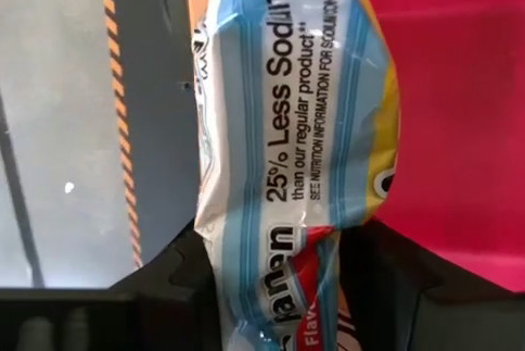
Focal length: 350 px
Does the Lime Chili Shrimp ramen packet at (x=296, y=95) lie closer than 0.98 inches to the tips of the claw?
nope
